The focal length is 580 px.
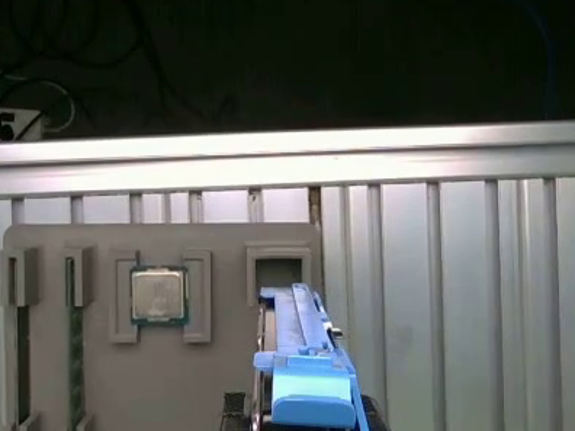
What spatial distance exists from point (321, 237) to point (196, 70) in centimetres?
88.9

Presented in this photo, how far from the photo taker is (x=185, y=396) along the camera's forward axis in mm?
378

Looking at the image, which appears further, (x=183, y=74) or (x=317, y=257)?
(x=183, y=74)

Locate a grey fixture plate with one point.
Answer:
(212, 409)

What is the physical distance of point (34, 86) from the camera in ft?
3.870

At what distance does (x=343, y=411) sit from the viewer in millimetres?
128

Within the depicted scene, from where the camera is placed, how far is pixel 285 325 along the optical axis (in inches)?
7.53

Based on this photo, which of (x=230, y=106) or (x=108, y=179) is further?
(x=230, y=106)

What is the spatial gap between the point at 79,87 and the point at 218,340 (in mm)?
963

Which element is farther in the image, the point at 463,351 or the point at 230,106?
the point at 230,106

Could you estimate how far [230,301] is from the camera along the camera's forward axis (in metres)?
0.376

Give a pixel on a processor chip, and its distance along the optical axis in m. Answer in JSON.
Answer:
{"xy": [156, 296], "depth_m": 0.364}

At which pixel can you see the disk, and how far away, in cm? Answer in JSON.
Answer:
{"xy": [311, 383], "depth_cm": 13.6}

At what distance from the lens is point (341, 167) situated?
387mm

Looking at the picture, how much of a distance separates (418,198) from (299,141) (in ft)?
0.292

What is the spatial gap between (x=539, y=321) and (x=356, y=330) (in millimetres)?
126

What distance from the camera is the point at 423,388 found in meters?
0.396

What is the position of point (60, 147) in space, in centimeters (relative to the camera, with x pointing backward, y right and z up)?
(-37.6, -15.1, 4.5)

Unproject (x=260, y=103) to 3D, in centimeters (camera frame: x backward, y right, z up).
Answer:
(-120.3, -5.7, 23.5)

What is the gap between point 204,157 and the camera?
0.382m
